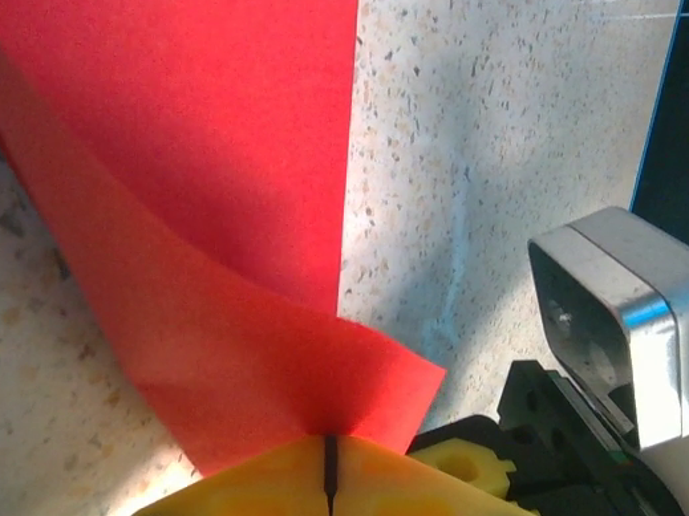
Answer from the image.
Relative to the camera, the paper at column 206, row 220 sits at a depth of 8.9 cm.
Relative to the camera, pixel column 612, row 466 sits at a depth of 13.6 cm.
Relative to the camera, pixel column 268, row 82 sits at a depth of 9.2 cm.
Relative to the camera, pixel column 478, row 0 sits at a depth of 15.0 cm.
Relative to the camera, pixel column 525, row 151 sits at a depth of 21.4 cm.
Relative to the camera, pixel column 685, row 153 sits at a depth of 53.9 cm.
